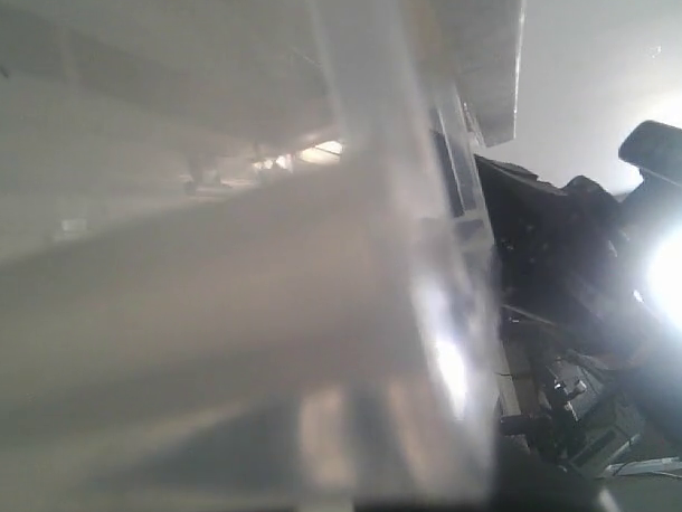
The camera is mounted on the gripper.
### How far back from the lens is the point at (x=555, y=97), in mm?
960 mm

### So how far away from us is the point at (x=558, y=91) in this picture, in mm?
937 mm

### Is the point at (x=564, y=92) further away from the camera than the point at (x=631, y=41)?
Yes

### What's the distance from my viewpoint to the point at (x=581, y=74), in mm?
890 mm

